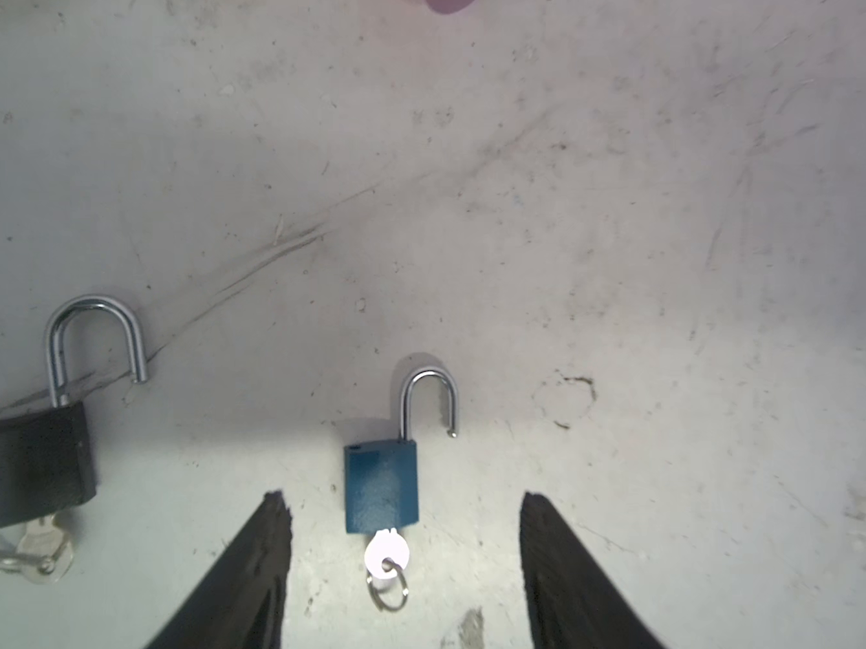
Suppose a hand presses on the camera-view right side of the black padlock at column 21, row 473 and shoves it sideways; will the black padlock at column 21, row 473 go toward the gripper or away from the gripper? away from the gripper
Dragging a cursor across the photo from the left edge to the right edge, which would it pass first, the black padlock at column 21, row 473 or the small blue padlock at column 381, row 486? the black padlock
